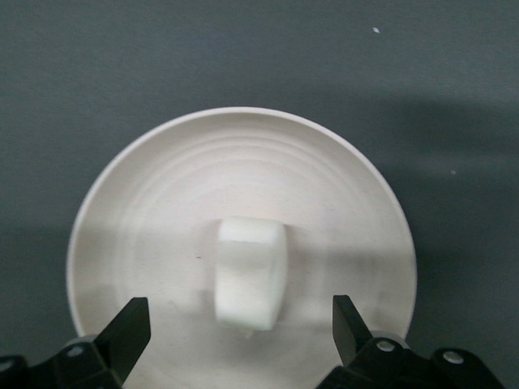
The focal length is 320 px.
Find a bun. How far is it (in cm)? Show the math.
Position in the image: (250, 274)
Edge pixels: (247, 327), (255, 219)
Size in pixels = sqrt((255 - 247)**2 + (327 - 219)**2) = 108 px
Actual size ~ 7.0 cm
Distance from the camera = focal length * actual size / size in pixels = 320 * 7.0 / 108 = 20.7 cm
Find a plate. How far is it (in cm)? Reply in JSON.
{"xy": [154, 203], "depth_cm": 19.3}
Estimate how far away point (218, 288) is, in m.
0.199
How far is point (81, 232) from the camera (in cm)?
17.8
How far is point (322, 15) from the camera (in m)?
0.189
